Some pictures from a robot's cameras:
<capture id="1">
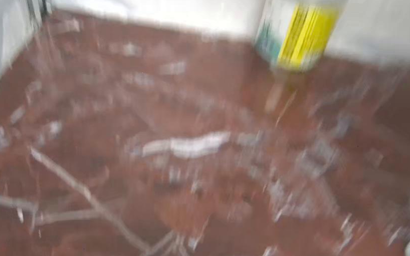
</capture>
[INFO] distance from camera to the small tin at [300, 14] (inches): 15
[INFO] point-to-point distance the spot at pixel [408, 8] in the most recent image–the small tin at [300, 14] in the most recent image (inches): 6
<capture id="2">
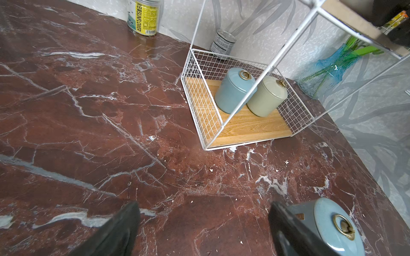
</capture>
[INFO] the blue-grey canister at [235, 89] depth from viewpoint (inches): 12
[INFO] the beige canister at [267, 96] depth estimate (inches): 14
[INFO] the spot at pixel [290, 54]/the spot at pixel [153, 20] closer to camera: spot at pixel [153, 20]
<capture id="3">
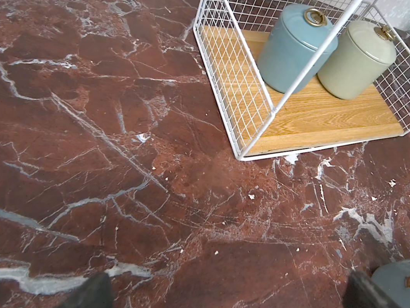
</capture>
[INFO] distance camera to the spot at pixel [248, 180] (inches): 11
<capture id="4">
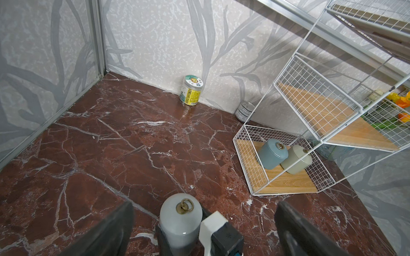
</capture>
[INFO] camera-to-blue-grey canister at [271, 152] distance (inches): 18
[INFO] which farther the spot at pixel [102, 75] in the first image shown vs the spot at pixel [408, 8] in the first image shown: spot at pixel [408, 8] in the first image shown
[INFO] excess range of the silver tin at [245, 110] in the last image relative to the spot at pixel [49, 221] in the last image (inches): 15
